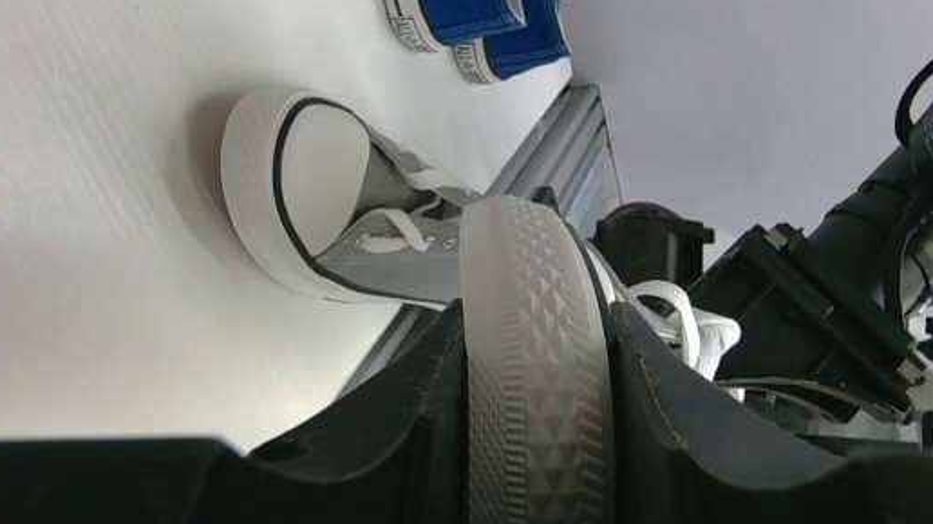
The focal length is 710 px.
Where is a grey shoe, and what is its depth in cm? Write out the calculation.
Position in the image: (346, 217)
Endpoints: (325, 296), (361, 121)
Apparent size = √((361 − 325)² + (296 − 121)²) = 179 px
Real size ≈ 8.6 cm
Distance from the camera = focal length × real size ÷ apparent size = 710 × 8.6 ÷ 179 = 34.1 cm
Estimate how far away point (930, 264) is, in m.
0.32
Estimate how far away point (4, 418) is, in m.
0.22
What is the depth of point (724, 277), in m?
0.32
